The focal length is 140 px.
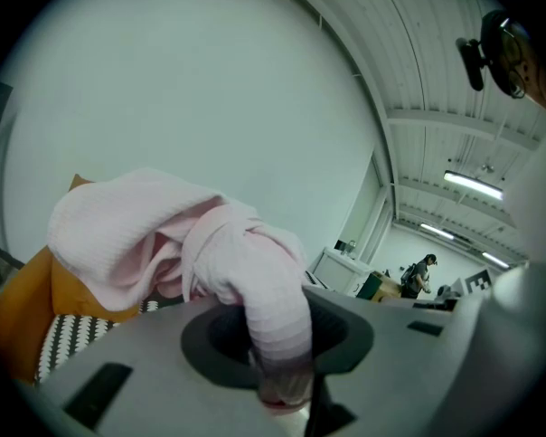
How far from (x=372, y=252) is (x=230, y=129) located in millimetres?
4143

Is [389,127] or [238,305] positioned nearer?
[238,305]

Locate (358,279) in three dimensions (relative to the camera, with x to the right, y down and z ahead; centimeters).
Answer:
(85.2, 61.0, 115.7)

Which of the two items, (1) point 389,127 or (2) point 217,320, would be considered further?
(1) point 389,127

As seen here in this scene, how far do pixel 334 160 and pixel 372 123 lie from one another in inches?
41.07

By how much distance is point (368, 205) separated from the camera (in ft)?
7.279

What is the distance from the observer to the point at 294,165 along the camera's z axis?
2.718 ft

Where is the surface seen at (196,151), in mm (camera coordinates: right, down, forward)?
(-334, -292, 521)

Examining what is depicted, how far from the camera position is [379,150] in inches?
61.31

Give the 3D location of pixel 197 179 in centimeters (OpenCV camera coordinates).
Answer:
(-33.8, -17.4, 55.9)

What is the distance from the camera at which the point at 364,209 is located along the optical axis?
2.161 metres

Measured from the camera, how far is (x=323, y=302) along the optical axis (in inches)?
2.84

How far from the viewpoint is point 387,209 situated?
9.131 feet

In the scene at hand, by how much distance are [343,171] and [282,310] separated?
137.0 cm

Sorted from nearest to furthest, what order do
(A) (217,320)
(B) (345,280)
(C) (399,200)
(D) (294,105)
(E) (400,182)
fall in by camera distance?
1. (A) (217,320)
2. (D) (294,105)
3. (B) (345,280)
4. (E) (400,182)
5. (C) (399,200)

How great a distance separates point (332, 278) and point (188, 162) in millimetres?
1485

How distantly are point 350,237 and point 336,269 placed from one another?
1108 mm

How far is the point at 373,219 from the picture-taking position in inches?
93.51

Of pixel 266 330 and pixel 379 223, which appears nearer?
pixel 266 330

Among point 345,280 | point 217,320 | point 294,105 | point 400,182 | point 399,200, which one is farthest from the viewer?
point 399,200

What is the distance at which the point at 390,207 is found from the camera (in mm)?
2883

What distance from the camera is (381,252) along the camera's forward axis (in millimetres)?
3477

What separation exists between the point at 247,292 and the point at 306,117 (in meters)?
1.025
